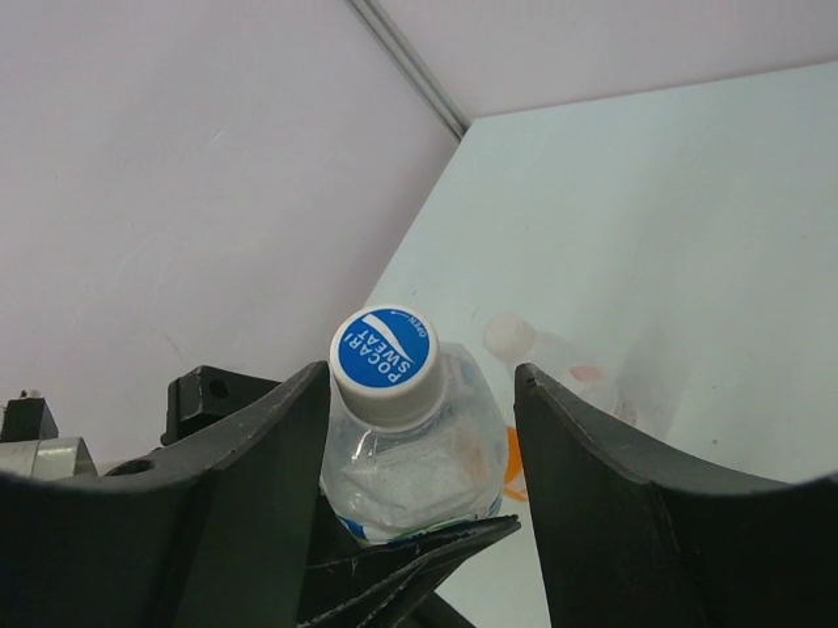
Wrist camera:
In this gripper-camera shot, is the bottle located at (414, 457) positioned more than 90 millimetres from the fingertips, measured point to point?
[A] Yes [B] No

[B]

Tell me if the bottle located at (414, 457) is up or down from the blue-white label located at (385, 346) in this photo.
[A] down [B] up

[A]

